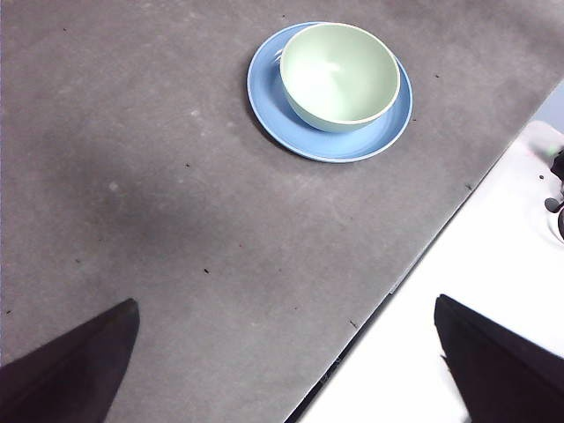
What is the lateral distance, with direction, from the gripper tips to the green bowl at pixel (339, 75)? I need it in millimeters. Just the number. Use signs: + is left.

-63

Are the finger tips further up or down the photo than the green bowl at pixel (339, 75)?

Down.

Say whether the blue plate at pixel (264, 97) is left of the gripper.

Yes.

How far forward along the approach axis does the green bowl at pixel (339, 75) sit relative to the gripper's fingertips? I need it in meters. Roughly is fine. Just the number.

0.43

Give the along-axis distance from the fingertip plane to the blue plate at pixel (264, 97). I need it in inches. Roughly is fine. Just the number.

15

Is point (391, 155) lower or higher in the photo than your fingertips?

Higher.

